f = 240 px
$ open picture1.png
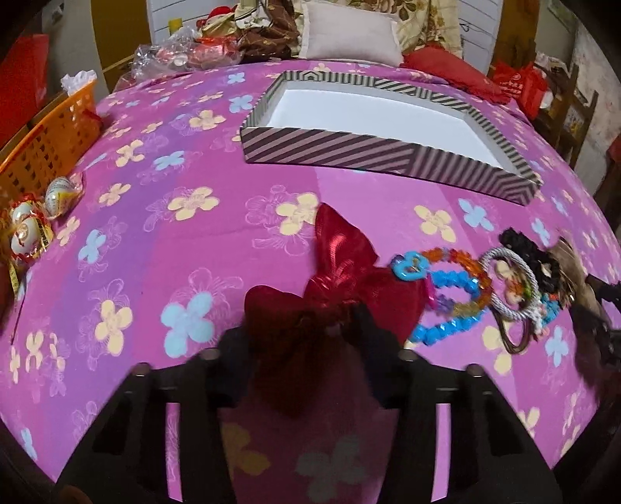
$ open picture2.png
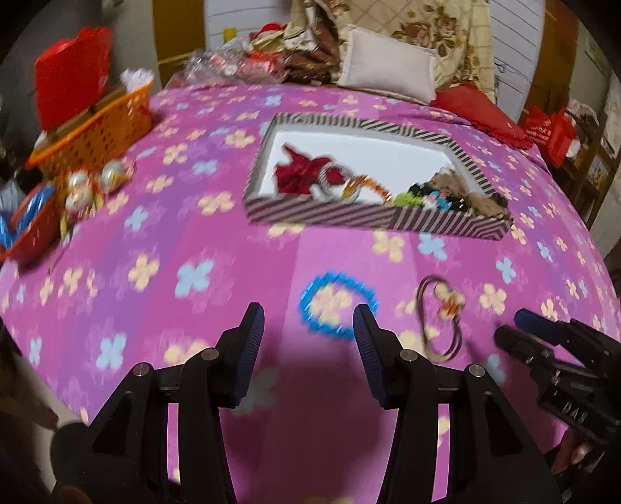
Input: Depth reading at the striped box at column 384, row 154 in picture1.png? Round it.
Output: 18 centimetres
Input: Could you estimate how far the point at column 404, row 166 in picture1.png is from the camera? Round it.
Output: 19 centimetres
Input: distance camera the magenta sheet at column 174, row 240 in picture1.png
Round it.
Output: 15 centimetres
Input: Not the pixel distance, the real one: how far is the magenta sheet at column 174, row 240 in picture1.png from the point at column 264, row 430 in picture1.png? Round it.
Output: 14 centimetres
